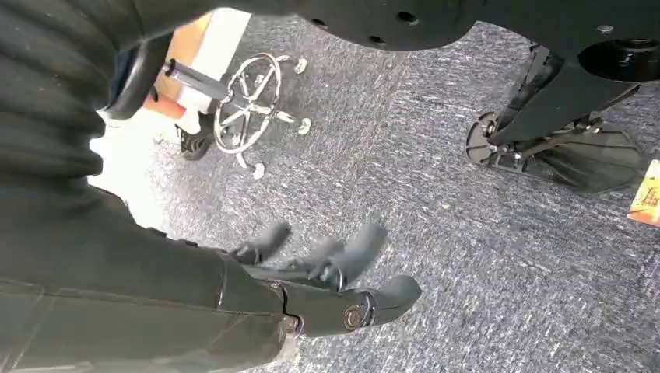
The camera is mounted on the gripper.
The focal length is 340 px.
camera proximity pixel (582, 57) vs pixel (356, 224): pixel (582, 57)
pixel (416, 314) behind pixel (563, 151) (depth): 0.114m
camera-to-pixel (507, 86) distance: 0.635m
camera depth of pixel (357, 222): 0.786m
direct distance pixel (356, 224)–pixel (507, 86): 0.420m
